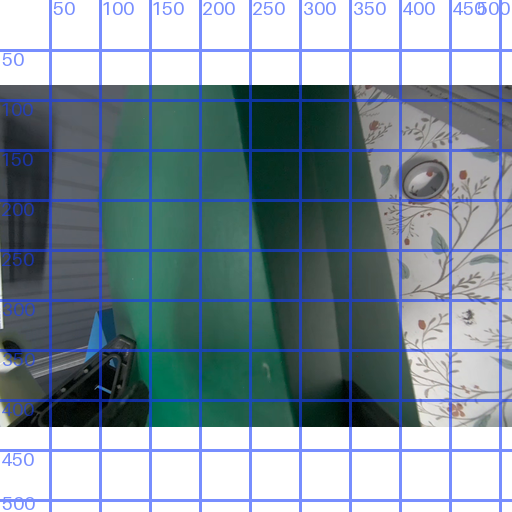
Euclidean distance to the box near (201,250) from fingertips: 6 cm
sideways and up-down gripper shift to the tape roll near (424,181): Right: 22 cm, up: 6 cm
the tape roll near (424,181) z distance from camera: 27 cm
